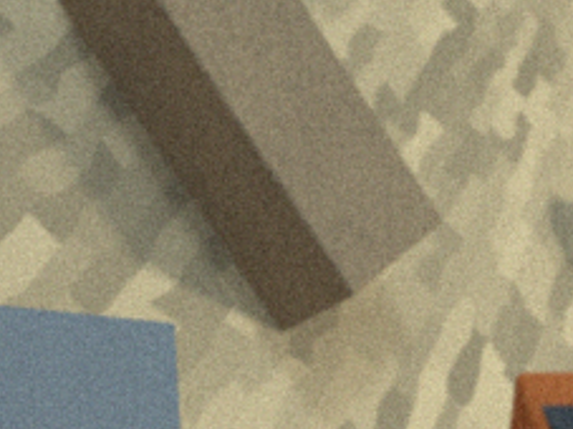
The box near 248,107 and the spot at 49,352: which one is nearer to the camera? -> Should be the spot at 49,352.
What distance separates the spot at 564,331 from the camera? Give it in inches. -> 16.4 in or so.
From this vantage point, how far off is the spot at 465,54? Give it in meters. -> The depth is 0.459 m.
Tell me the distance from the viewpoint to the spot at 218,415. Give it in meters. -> Roughly 0.290 m from the viewpoint.
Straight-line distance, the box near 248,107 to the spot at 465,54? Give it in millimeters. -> Approximately 202 mm.
